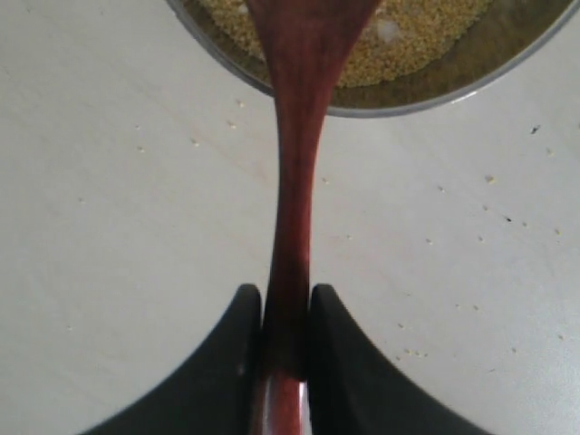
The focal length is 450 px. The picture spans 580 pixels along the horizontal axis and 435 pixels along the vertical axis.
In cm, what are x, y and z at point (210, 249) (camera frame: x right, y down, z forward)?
(-3.9, 2.6, 22.5)

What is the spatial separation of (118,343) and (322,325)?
18.7cm

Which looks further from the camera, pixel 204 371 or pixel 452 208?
pixel 452 208

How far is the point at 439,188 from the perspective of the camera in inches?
8.51

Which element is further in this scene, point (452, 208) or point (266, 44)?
point (452, 208)

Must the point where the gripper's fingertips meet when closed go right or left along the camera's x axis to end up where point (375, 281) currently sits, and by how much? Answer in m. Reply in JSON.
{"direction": "right", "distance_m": 0.046}

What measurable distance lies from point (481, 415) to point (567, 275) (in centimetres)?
9.8

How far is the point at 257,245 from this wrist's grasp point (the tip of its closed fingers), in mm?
106

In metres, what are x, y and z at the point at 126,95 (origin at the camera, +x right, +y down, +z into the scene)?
(-0.072, -0.046, 0.199)

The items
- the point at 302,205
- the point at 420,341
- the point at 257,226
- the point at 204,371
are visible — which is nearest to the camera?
the point at 204,371

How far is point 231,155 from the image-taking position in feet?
0.69

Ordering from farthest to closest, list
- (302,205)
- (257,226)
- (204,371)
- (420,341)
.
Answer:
(420,341)
(257,226)
(302,205)
(204,371)

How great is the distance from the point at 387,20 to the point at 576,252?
6.45 inches

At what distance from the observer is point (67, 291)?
9.14 inches

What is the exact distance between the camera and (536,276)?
9.19 inches

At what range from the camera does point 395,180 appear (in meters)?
0.21

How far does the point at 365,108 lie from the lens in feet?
0.45

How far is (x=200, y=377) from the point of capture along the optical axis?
7.4 cm

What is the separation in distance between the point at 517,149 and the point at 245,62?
141mm

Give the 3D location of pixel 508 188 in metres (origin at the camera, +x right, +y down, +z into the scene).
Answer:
(0.106, -0.005, 0.216)

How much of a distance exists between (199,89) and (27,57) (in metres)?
0.07

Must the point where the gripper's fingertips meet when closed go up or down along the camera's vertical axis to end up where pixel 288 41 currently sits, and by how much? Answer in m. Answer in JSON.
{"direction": "up", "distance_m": 0.069}

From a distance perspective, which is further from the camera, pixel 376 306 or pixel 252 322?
pixel 376 306

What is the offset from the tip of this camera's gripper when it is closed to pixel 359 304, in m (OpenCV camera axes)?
(0.038, 0.024, 0.118)

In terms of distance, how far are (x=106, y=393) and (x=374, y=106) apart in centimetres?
22.3

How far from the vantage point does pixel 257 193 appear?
0.21m

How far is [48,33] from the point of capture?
0.19 metres
